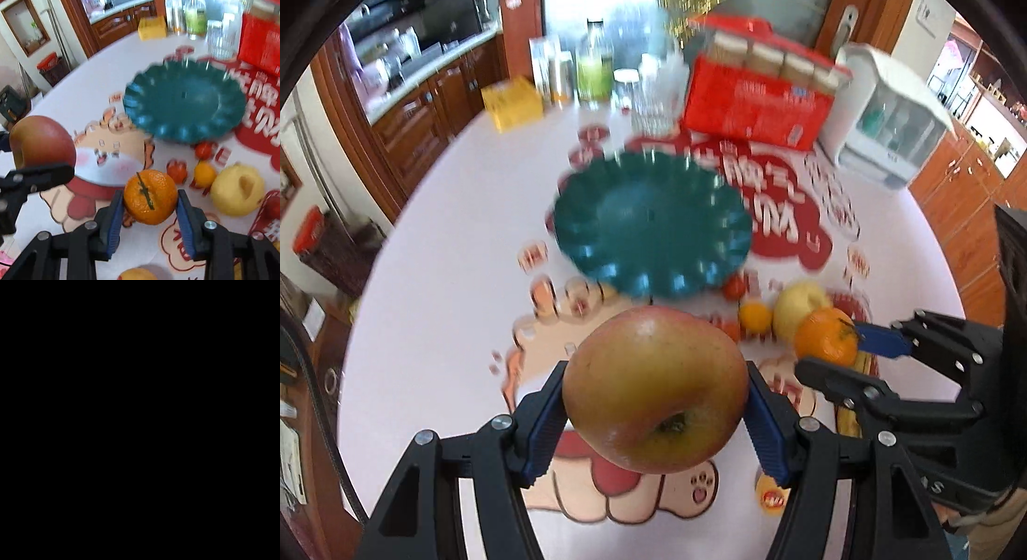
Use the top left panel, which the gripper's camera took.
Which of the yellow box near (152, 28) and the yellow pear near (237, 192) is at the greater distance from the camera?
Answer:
The yellow box is the more distant one.
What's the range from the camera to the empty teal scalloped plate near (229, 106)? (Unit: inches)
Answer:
Around 10.6 in.
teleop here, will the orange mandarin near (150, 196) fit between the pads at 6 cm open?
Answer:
yes
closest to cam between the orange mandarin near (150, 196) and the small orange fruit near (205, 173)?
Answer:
The orange mandarin is closer to the camera.
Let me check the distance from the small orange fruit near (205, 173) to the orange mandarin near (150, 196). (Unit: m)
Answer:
About 0.131 m, straight-line.
